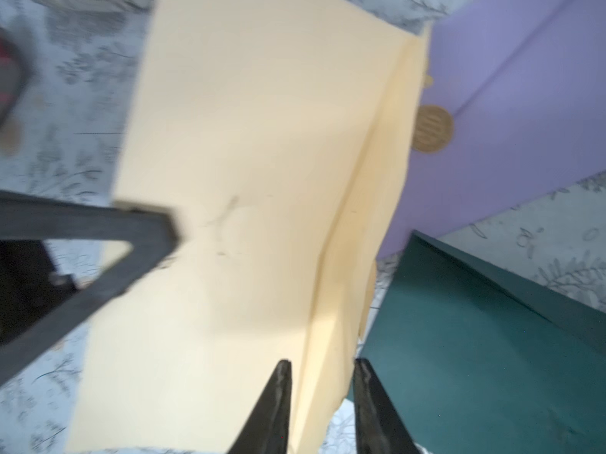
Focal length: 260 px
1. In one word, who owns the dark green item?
Unknown
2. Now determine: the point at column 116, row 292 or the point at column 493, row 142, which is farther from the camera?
Probably the point at column 493, row 142.
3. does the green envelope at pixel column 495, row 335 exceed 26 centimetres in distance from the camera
nope
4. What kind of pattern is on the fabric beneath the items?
The fabric has a floral pattern of small flowers and leaves on a pale background.
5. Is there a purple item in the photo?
Yes, there is a purple paper-like item at the upper right.
